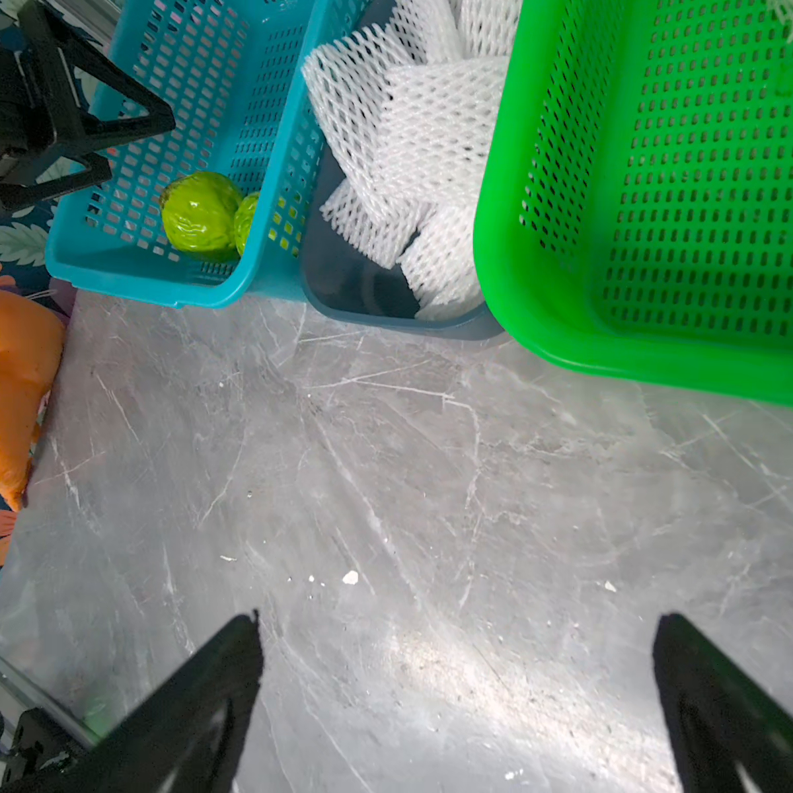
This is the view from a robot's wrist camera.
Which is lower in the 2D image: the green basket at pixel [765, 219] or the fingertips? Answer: the fingertips
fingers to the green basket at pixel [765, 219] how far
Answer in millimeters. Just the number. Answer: 268
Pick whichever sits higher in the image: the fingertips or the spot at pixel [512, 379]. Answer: the spot at pixel [512, 379]
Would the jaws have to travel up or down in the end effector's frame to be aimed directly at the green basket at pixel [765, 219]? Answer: up
